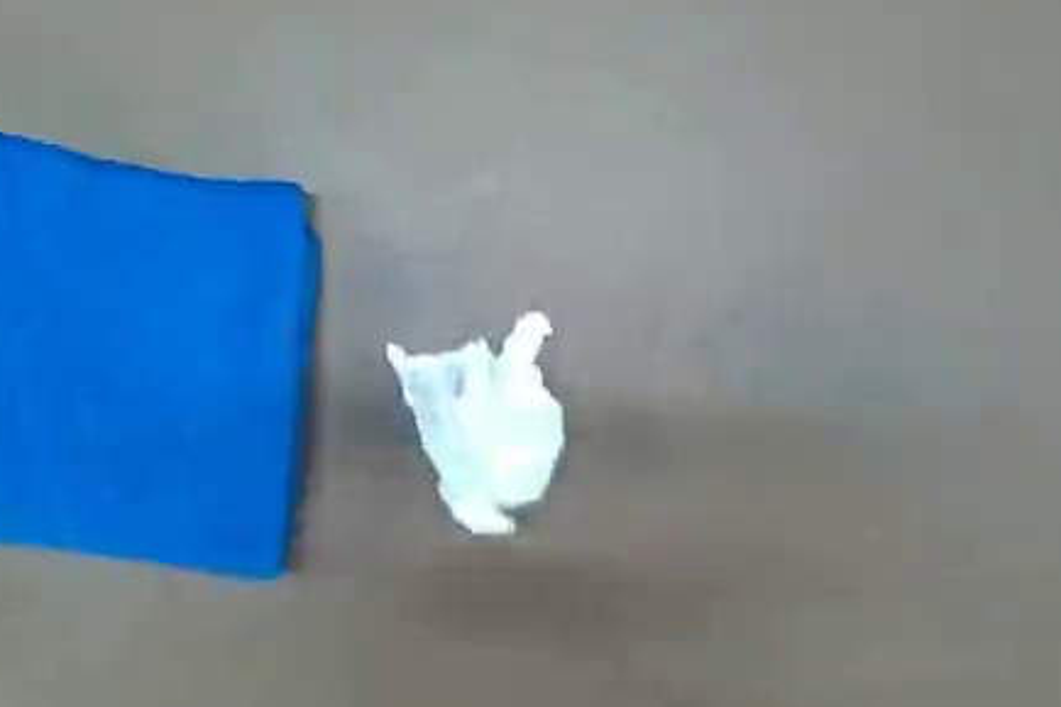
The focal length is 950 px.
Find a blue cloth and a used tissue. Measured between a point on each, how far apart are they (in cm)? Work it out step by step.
Blue cloth: pixel (116, 324), depth ≈ 42.6 cm
Used tissue: pixel (487, 414), depth ≈ 44.2 cm
Difference across the image ≈ 17.2 cm
Depth difference = 44.2 - 42.6 = 1.6 cm
Straight-line distance = sqrt(difference across the image^2 + depth difference^2) = sqrt(17.2^2 + 1.6^2) = 17.3 cm
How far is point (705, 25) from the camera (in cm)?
43.9
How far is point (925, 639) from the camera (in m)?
0.49
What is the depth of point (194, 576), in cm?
47.9
